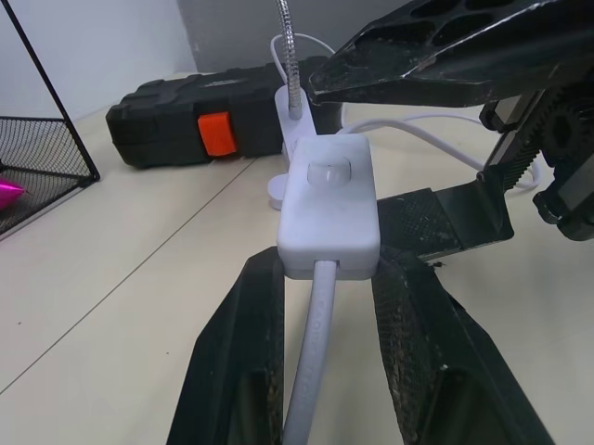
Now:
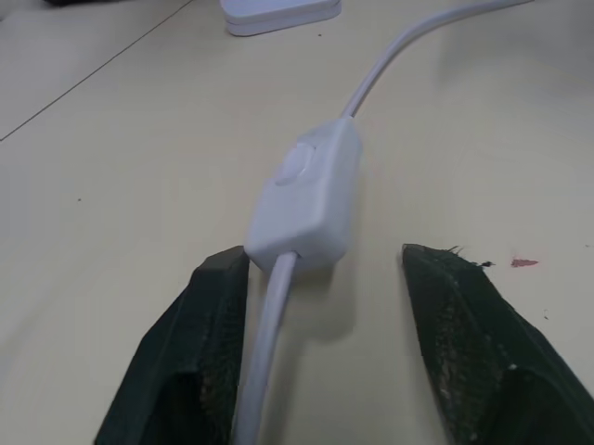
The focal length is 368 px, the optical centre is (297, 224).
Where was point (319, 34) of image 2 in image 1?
hidden
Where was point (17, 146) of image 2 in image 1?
[124, 296]
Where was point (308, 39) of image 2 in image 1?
hidden
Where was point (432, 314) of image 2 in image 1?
on the gripper
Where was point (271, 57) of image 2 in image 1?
hidden
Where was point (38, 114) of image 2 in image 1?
[137, 267]
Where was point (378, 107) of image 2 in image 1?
hidden
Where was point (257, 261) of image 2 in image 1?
on the gripper
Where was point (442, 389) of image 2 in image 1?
on the gripper
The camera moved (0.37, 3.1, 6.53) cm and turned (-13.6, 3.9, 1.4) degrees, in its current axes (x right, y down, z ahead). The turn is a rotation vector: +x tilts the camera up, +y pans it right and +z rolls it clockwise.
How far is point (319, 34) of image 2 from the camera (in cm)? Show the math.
Match in image 1: hidden, so can't triangulate
Estimated depth ≈ 20.3 cm
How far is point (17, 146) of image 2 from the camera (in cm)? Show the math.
Match in image 1: (124, 296)
Lens distortion: small
Without the rotation = (124, 296) rotated by (13.6, -3.9, -1.4) degrees = (97, 213)
Shift in x = 97 - 17 = 80 px
Pixels from centre = 97 - 297 = -200 px
Depth = (focal length × move right - pixels from centre × move ahead) / shift = (368 × 0.37 - (-200) × 6.53) / 80 = (136.16 - (-1306)) / 80 = 1442.16 / 80 = 18.0 cm
